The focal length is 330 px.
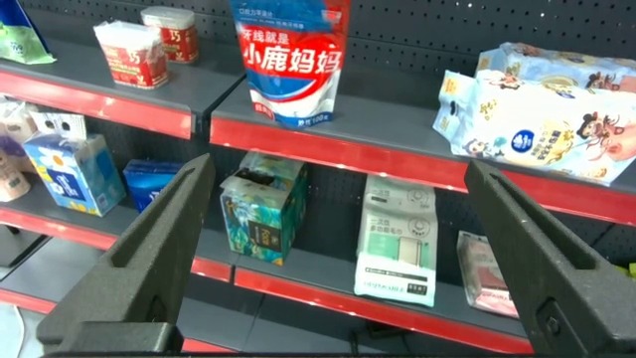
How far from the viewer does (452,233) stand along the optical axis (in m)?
0.864

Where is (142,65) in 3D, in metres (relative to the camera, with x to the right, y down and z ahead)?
(-0.262, -0.176, 0.495)

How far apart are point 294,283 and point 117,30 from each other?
21.88 inches

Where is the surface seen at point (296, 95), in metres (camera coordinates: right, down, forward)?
(-0.028, -0.120, 0.456)

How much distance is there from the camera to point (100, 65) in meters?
0.567

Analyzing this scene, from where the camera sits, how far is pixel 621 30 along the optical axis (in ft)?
1.847

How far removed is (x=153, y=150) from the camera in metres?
0.887

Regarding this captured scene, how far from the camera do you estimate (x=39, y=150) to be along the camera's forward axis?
0.701 m

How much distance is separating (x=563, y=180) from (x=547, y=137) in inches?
2.69

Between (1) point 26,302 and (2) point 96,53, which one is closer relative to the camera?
(2) point 96,53

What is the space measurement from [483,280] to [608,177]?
1.247 ft

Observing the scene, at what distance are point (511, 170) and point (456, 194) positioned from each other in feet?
1.300

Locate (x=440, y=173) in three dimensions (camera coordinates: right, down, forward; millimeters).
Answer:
(173, -13, 459)

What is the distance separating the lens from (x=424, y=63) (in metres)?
0.656

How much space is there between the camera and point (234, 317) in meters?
0.983

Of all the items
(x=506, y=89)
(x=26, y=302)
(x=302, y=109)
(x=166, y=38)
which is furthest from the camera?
(x=26, y=302)

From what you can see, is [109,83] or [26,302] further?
[26,302]

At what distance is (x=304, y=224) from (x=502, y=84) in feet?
1.840

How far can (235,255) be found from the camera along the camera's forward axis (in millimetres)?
752

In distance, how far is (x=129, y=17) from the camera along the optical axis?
72.0cm

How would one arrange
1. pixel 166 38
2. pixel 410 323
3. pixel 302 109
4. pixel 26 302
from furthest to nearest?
1. pixel 26 302
2. pixel 410 323
3. pixel 166 38
4. pixel 302 109

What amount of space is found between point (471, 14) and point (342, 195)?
0.502 m

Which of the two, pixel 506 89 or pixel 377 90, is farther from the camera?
pixel 377 90
